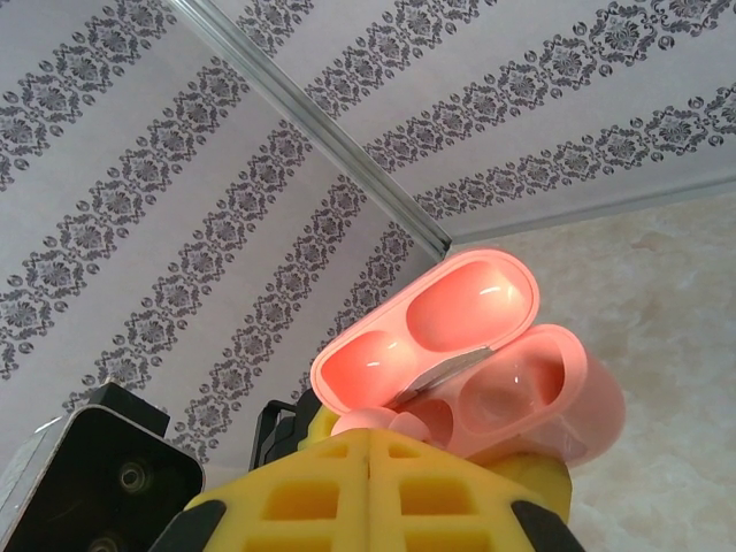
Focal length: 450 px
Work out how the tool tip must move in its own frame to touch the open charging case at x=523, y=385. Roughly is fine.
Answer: Right by 3 cm / up by 1 cm / forward by 1 cm.
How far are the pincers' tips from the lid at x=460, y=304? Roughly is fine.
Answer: 4 cm.
